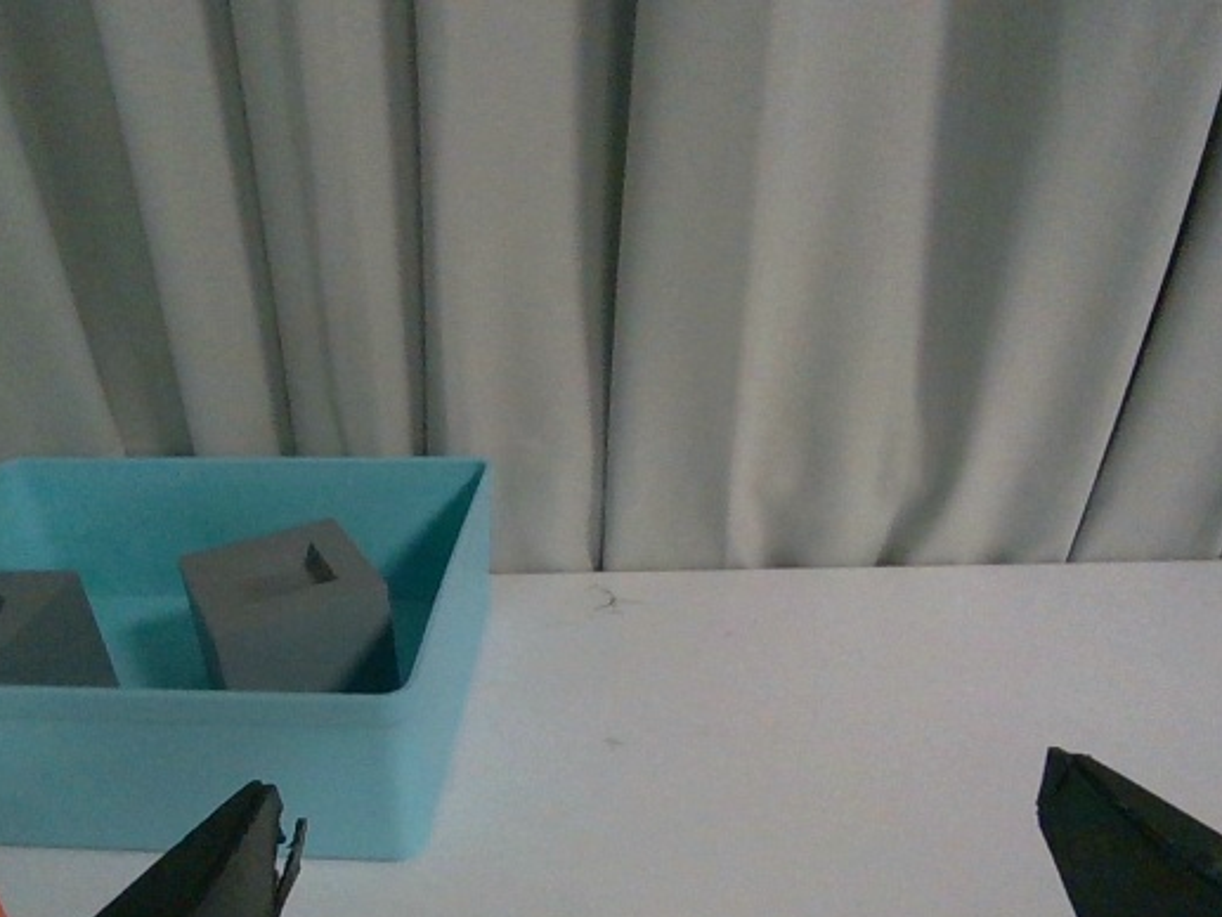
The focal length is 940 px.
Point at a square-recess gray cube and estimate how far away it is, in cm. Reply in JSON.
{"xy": [291, 603], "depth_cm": 47.6}
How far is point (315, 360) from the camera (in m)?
0.568
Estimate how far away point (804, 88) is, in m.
0.475
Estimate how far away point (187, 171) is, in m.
0.501
